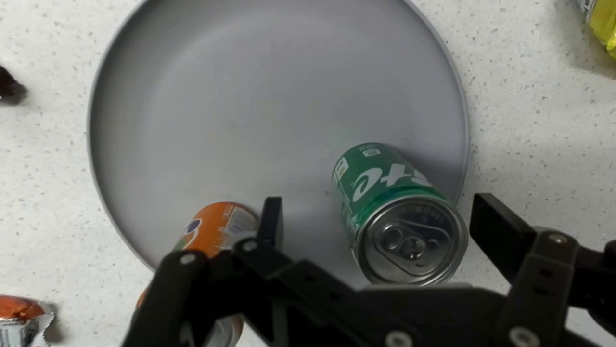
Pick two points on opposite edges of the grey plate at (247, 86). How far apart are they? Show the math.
Physical span ≈ 26.9 cm
Opposite edges: (90, 143), (468, 143)
Span in pixels = 468 - 90 = 378 px
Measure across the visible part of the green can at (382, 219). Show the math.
Physical span ≈ 5.3 cm
Opposite edges: (345, 232), (445, 198)
Span in pixels = sqrt((445 - 345)^2 + (232 - 198)^2) = 106 px
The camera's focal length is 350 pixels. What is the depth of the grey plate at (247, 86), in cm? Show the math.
Distance = focal length * physical span / span in pixels = 350 * 26.9 / 378 = 24.9 cm
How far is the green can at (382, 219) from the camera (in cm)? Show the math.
Distance = focal length * physical span / span in pixels = 350 * 5.3 / 106 = 17.5 cm
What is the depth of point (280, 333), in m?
0.102
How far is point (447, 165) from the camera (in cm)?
26.6
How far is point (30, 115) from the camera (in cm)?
24.4
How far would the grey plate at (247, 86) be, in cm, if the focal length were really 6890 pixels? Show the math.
Distance = focal length * physical span / span in pixels = 6890 * 26.9 / 378 = 490.3 cm
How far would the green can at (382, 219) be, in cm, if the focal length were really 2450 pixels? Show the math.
Distance = focal length * physical span / span in pixels = 2450 * 5.3 / 106 = 122.5 cm
